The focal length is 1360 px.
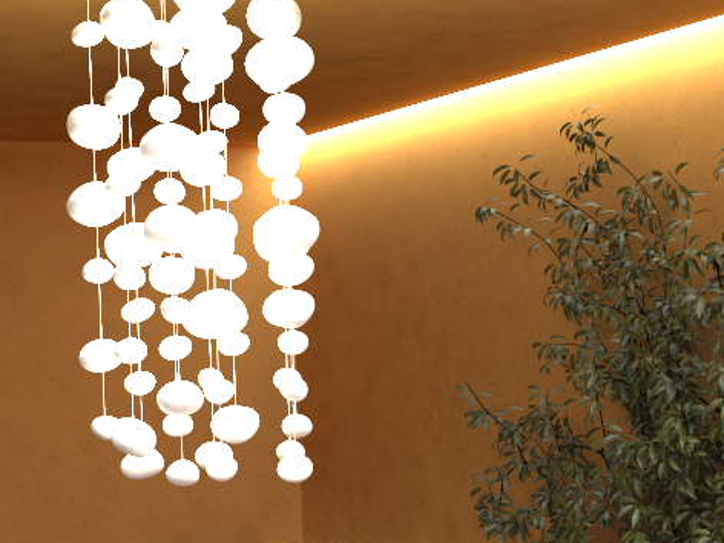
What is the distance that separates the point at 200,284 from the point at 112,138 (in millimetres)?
5212

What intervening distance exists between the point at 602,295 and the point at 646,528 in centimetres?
105

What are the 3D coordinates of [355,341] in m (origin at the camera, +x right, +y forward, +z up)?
(-0.04, 8.23, -0.42)

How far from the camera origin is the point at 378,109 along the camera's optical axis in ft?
24.6

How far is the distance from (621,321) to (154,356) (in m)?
3.57

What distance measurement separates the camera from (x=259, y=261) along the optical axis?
8.79 metres

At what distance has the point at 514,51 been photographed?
6.02 meters

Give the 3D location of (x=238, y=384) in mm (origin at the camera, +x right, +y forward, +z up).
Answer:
(-792, 8668, -723)

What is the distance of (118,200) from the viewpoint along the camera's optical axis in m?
3.35

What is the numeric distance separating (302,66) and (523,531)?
3.50 m

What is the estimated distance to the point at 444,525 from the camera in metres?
7.44

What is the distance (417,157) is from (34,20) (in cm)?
310

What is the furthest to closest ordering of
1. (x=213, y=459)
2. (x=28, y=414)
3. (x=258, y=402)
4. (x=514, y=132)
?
(x=258, y=402) → (x=28, y=414) → (x=514, y=132) → (x=213, y=459)

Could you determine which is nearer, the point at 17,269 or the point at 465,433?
the point at 465,433

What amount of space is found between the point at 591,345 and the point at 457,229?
1.50 m

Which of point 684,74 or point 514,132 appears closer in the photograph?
point 684,74

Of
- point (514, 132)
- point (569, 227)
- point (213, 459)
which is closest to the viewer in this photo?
point (213, 459)

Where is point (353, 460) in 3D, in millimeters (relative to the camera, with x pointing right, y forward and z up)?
(-53, 8272, -1155)

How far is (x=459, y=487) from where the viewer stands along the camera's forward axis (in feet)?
24.0

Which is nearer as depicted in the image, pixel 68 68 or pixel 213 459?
pixel 213 459

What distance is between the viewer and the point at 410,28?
5.42 meters

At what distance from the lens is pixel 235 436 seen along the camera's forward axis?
343cm

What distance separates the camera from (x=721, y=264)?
5.29 metres
